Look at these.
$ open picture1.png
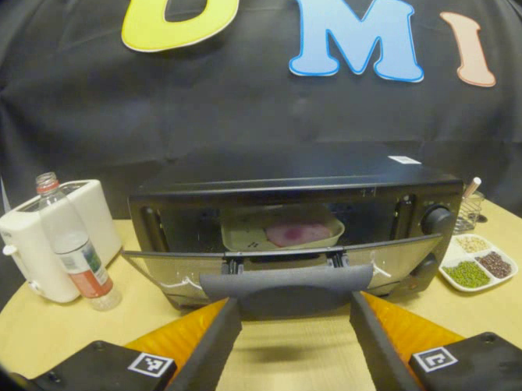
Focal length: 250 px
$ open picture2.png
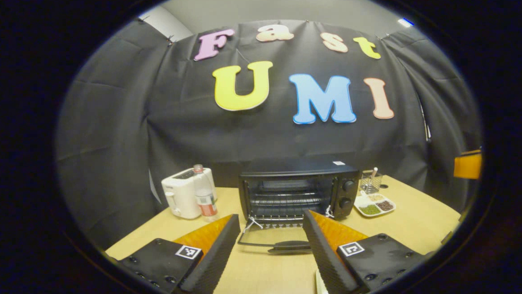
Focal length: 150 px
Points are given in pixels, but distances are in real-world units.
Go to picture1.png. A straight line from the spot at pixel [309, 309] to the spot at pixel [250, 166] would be 20 centimeters long.
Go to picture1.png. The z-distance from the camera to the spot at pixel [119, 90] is 50 centimeters.
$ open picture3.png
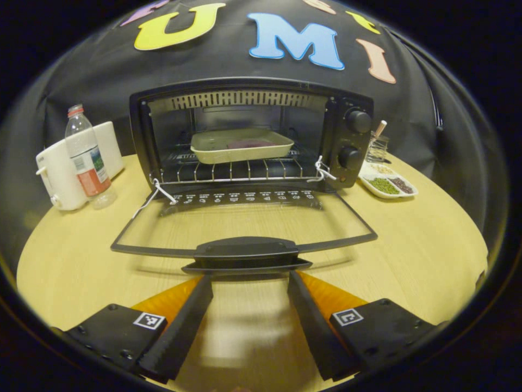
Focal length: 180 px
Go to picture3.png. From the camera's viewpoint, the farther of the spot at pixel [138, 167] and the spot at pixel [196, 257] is the spot at pixel [138, 167].
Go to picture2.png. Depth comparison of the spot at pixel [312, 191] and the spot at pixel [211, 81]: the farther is the spot at pixel [211, 81].
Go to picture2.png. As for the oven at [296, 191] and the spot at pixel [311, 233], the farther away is the oven at [296, 191].
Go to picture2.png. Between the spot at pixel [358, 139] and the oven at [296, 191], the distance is 48 centimeters.
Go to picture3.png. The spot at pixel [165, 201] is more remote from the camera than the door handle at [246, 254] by 14 centimeters.
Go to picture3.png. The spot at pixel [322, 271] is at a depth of 17 centimeters.
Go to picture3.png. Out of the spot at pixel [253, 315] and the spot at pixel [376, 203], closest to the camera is the spot at pixel [253, 315].
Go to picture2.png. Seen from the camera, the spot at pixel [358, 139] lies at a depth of 68 centimeters.
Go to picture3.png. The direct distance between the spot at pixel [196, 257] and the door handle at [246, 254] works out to 4 centimeters.
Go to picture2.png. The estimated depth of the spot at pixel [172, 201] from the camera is 44 centimeters.
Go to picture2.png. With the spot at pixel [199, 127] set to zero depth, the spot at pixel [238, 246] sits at -46 centimeters.
